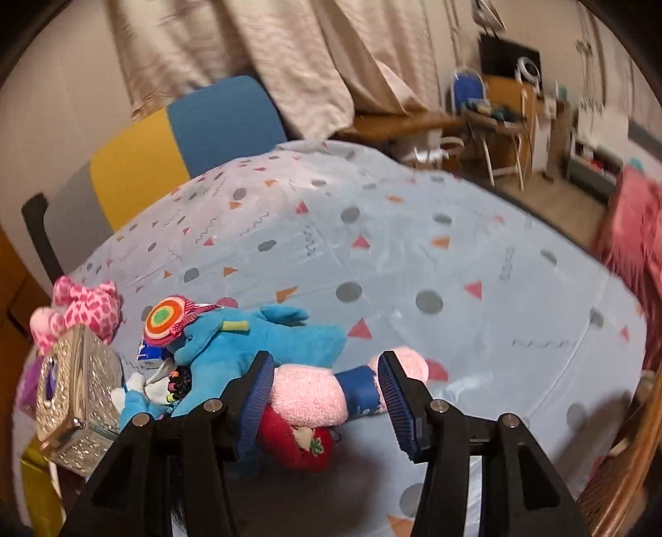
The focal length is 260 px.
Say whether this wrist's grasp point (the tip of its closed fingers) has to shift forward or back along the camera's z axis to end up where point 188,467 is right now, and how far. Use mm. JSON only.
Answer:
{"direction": "back", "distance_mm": 83}

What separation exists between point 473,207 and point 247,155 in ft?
2.45

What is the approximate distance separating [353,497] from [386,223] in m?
0.34

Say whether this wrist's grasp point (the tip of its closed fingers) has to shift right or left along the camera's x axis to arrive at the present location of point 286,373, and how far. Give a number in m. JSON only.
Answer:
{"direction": "left", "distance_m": 0.029}

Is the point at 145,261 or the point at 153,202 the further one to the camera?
the point at 153,202

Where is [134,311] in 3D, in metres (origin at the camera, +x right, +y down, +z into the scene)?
(-0.335, 0.040, 0.355)

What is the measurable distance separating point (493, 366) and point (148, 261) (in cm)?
63.2

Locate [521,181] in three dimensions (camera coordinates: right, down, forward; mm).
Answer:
(1304, -718, 1212)

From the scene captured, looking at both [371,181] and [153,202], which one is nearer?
[371,181]

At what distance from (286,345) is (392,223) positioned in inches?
9.74

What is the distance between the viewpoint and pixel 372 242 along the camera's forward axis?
0.34 m

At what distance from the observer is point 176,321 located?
203 mm

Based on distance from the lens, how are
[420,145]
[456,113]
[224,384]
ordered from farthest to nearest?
[456,113] → [420,145] → [224,384]

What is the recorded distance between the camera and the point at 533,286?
0.23 meters

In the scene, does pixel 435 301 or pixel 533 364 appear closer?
pixel 533 364

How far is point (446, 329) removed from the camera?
0.23 metres

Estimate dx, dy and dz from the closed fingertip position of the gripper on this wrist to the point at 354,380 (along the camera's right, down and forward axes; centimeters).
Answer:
(2.0, 3.1, 4.8)

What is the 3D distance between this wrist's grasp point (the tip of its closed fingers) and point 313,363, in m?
0.08

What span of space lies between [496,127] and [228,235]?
4.683ft

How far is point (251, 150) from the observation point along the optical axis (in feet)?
2.54

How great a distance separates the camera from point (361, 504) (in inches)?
5.50

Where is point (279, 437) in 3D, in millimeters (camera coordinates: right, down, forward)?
(-26, 84, 125)

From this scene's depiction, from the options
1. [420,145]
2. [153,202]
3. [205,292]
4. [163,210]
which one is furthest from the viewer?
[420,145]

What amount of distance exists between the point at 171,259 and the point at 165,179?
18.92 inches

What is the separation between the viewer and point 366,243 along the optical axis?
1.117 ft

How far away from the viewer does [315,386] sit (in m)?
0.17

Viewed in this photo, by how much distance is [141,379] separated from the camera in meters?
0.22
